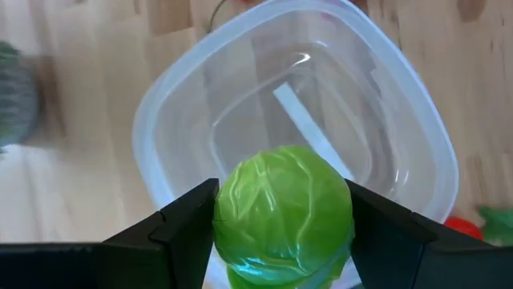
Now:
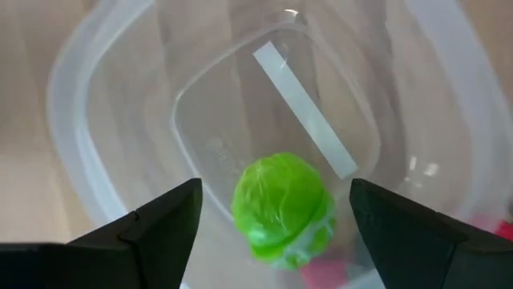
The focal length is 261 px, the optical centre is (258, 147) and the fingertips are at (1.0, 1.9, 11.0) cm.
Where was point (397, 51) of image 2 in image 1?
[384, 95]
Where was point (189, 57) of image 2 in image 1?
[224, 94]
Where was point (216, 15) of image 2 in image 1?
[244, 64]
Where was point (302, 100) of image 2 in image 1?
[311, 127]
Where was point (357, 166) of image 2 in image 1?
[355, 177]
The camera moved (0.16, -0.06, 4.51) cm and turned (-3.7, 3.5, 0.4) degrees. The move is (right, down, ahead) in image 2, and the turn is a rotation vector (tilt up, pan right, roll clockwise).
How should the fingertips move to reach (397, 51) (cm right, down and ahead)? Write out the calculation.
Match in image 1: (384, 95)
Lens distortion: small
Without the rotation = (384, 95) rotated by (3.7, -3.5, -0.4) degrees = (366, 78)
Parallax in x = 366 − 397 = -31 px
Pixels from centre = 366 − 258 = 108 px
Depth = (focal length × move right − pixels from centre × move ahead) ÷ parallax = (261 × 0.16 − 108 × 4.51) ÷ (-31) = (41.76 − 487.08) ÷ (-31) = -445.32 ÷ (-31) = 14.4 cm
Right of the camera = (x − centre x) × depth ÷ focal length = (397 − 258) × 14.4 ÷ 261 = 7.7 cm
Down from the camera = (y − centre y) × depth ÷ focal length = (51 − 147) × 14.4 ÷ 261 = -5.3 cm
Offset = (right, down, depth) − fingertips = (7.7, -5.3, 14.4) − (1.0, 1.9, 11.0) = (6.7, -7.2, 3.4) cm
Between the fingers? no
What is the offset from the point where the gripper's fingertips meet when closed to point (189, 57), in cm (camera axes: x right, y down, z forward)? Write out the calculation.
Match in image 1: (224, 94)
Lens distortion: small
Without the rotation = (224, 94) rotated by (3.7, -3.5, -0.4) degrees = (207, 76)
Parallax in y = 76 − 57 = 19 px
Pixels from centre = 76 − 147 = -71 px
Depth = (focal length × move down − pixels from centre × move ahead) ÷ parallax = (261 × (-0.06) − (-71) × 4.51) ÷ 19 = (-15.66 − (-320.21)) ÷ 19 = 304.55 ÷ 19 = 16.0 cm
Right of the camera = (x − centre x) × depth ÷ focal length = (189 − 258) × 16.0 ÷ 261 = -4.2 cm
Down from the camera = (y − centre y) × depth ÷ focal length = (57 − 147) × 16.0 ÷ 261 = -5.5 cm
Offset = (right, down, depth) − fingertips = (-4.2, -5.5, 16.0) − (1.0, 1.9, 11.0) = (-5.2, -7.4, 5.0) cm
Between the fingers? no
